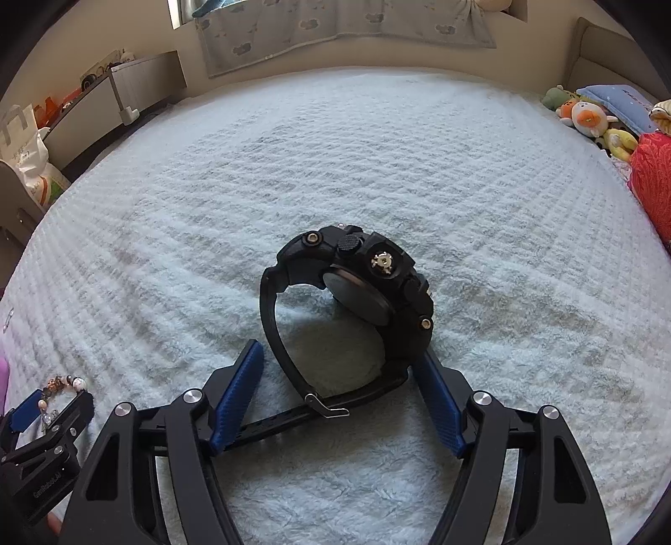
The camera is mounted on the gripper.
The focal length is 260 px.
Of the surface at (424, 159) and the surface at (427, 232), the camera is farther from the surface at (424, 159).
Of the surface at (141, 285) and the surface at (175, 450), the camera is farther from the surface at (141, 285).
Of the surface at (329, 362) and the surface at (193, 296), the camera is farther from the surface at (193, 296).
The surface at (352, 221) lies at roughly 15.8cm from the camera.
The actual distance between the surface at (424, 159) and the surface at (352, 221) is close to 11.3cm.
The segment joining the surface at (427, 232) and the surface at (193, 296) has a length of 14.5cm.
